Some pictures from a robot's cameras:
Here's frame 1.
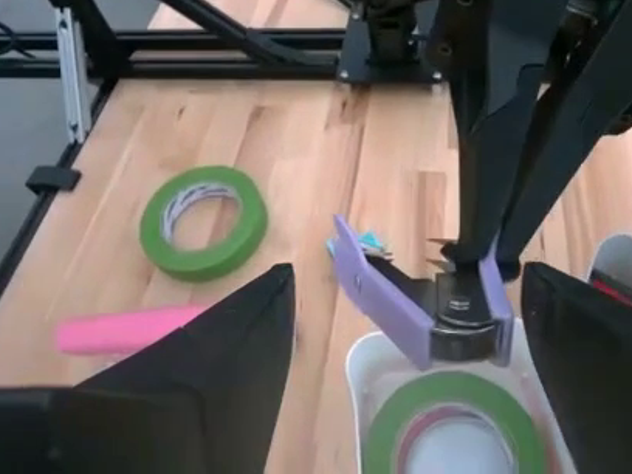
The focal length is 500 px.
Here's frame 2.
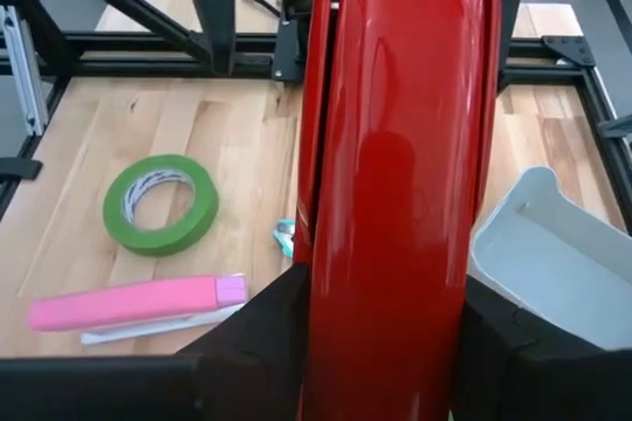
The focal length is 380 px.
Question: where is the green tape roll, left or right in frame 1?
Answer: left

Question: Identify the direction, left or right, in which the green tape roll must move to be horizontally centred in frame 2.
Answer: right

